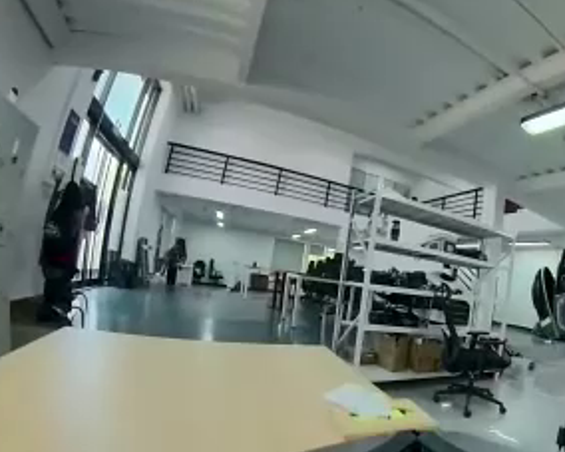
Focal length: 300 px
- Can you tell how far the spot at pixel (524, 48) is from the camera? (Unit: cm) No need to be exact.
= 158
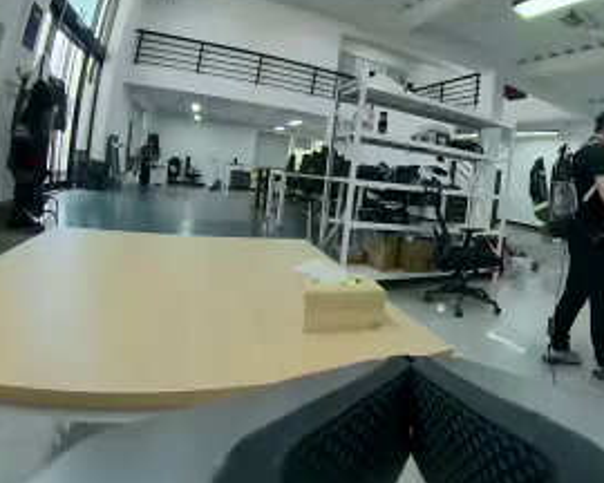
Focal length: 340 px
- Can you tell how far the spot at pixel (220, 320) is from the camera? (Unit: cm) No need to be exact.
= 68
